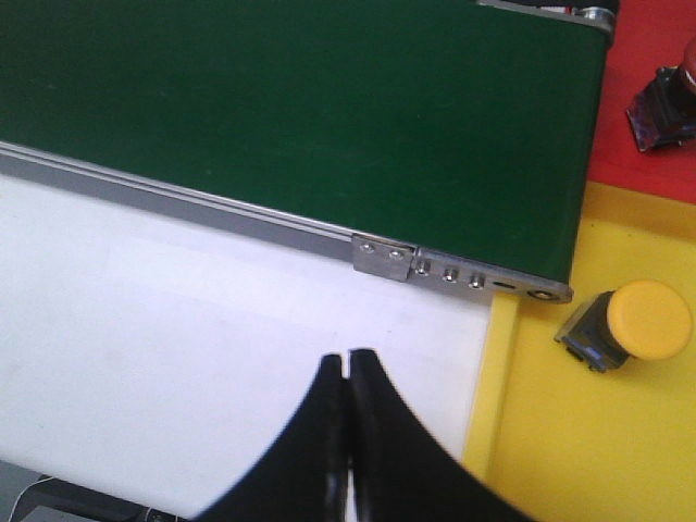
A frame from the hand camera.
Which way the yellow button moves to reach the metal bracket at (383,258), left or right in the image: left.
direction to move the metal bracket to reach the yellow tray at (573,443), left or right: right
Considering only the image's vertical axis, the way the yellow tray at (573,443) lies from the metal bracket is down.
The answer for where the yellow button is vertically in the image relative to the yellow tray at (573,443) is up.
